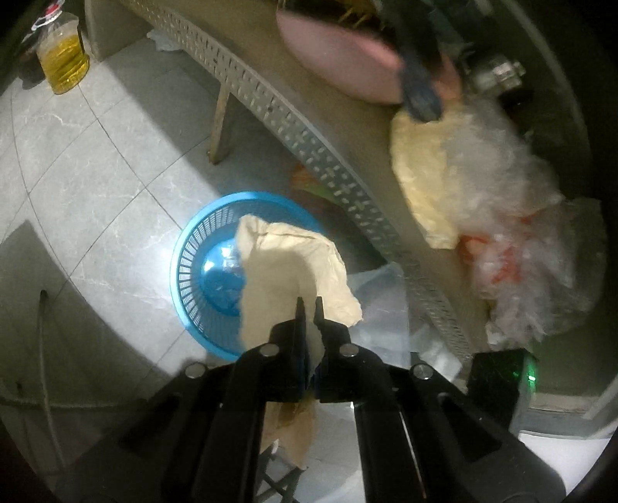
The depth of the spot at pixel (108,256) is 39 centimeters.
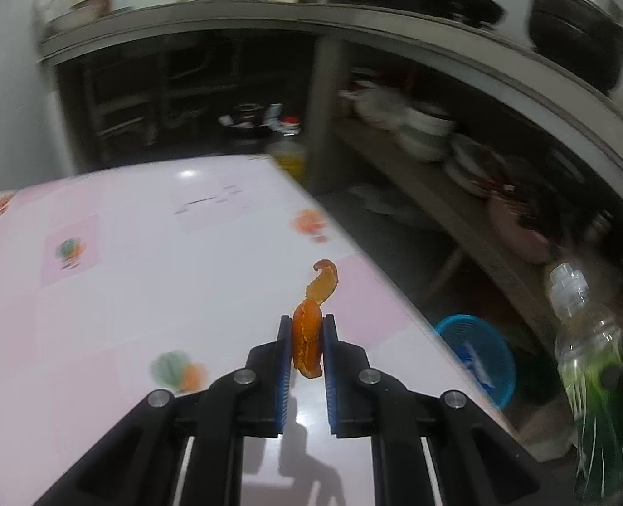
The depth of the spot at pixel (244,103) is 112 centimeters.
